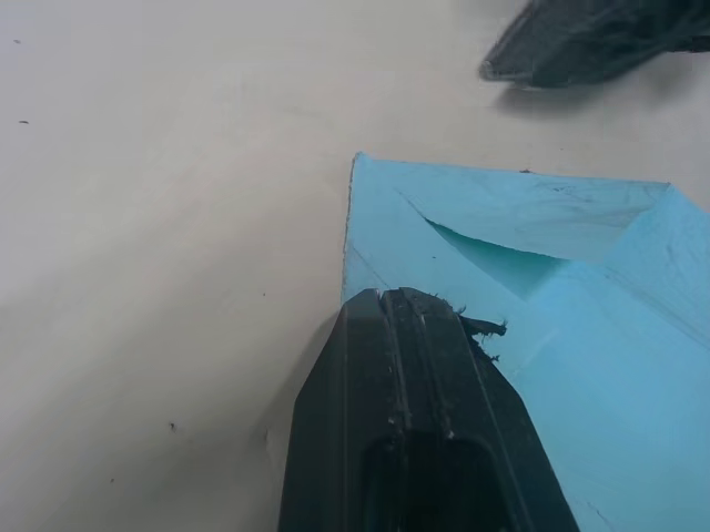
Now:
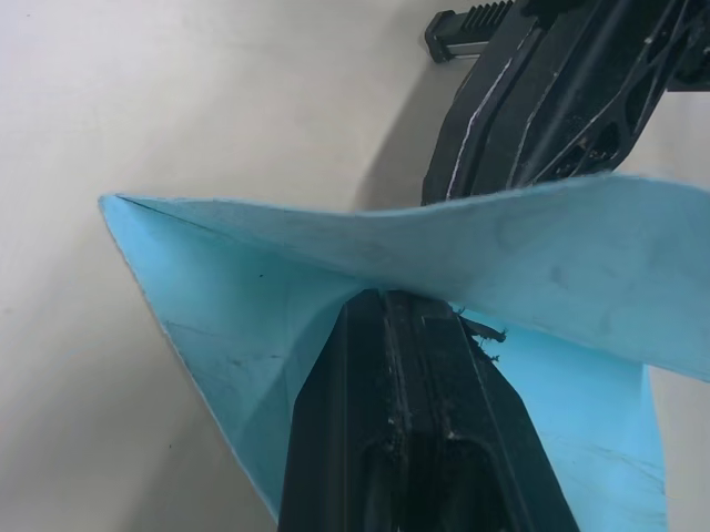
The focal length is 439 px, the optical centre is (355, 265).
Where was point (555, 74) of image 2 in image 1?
moved
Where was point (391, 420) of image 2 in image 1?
on the gripper
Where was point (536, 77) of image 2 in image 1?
moved
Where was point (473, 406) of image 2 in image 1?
on the gripper
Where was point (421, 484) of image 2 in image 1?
on the gripper
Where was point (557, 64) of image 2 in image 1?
moved
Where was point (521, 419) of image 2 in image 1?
on the gripper
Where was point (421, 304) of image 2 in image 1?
on the gripper
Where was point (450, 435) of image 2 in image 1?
on the gripper
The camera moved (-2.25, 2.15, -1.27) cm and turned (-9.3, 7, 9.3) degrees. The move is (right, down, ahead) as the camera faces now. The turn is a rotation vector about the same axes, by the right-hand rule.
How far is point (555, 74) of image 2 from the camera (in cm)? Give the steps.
In image 1: it moved, so can't triangulate
Depth by eye ≈ 8.2 cm
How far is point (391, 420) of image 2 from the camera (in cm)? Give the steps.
In image 1: it moves with the camera, so can't triangulate
Depth by eye ≈ 5.6 cm
